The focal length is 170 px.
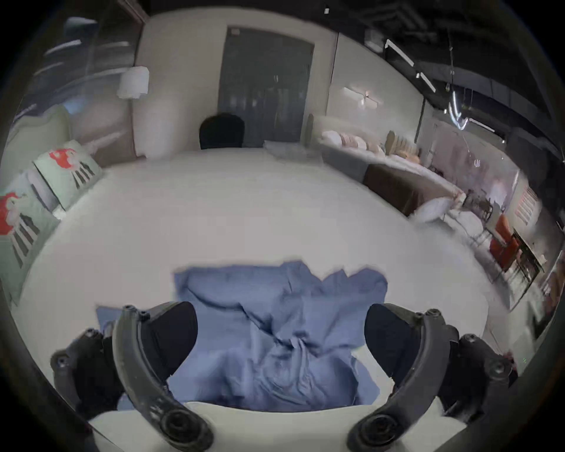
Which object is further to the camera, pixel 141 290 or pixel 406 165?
pixel 406 165

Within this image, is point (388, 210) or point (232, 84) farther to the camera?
point (232, 84)

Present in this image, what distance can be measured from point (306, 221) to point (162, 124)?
2.62 m

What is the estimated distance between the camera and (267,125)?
7.858ft

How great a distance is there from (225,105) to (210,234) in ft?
8.33

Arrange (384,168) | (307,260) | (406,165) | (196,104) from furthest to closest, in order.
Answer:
(406,165)
(196,104)
(384,168)
(307,260)

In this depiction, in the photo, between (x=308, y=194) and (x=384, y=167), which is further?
(x=384, y=167)

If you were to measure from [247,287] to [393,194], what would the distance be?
1.61 m

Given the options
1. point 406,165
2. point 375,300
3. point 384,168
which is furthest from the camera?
point 406,165

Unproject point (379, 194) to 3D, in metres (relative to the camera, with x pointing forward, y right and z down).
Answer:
(1.509, 0.980, -0.322)

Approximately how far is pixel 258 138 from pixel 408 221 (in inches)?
101.50

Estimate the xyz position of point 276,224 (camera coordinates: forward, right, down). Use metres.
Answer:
(0.356, -0.014, -0.001)

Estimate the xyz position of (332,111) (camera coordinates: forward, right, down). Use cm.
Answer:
(252.2, 91.0, -210.4)

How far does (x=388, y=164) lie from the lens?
65.97 inches

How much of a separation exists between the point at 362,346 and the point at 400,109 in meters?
5.05

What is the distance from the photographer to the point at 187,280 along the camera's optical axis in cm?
21.3

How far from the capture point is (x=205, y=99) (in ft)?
5.86

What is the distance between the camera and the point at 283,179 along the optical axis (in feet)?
1.96

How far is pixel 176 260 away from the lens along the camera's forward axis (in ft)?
0.78

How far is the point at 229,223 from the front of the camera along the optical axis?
1.117ft

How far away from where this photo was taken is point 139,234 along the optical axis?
26.6cm

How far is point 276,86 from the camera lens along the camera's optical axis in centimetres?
203.7

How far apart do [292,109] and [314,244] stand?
283.4 centimetres
